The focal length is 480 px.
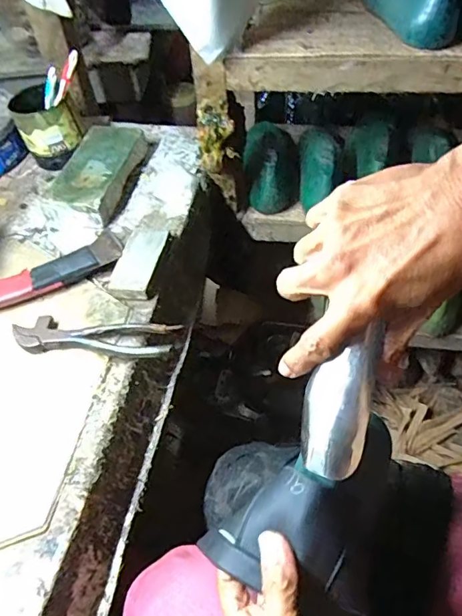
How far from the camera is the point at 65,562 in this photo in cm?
40.4

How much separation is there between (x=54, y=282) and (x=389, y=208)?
424 mm

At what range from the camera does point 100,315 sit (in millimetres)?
551

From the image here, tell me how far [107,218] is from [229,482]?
371mm

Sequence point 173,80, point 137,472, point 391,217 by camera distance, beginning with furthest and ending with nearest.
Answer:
point 173,80 → point 137,472 → point 391,217

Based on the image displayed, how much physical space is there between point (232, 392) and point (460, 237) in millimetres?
638

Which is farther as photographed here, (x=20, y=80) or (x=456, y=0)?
(x=20, y=80)

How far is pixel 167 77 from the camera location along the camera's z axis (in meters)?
1.324

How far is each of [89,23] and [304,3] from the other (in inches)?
20.26

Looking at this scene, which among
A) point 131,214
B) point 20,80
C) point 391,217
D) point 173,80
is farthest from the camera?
point 173,80

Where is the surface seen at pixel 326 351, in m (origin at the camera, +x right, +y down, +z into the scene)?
(0.063, 0.028, 0.318)

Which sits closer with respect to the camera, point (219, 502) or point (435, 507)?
point (435, 507)

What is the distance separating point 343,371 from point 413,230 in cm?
10.6

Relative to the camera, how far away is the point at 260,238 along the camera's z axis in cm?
80.4

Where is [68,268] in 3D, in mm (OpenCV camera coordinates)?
(-196, -47, 582)

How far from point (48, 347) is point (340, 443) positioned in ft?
1.130

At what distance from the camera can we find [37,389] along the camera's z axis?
1.649 ft

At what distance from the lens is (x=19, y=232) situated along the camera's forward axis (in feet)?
2.194

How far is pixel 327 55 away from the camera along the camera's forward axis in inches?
22.87

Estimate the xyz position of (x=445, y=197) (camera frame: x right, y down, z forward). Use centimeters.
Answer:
(12.0, -6.2, 27.0)

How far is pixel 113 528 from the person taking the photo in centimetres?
45.9

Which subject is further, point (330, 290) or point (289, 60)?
point (289, 60)

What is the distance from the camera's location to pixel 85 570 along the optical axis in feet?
1.408
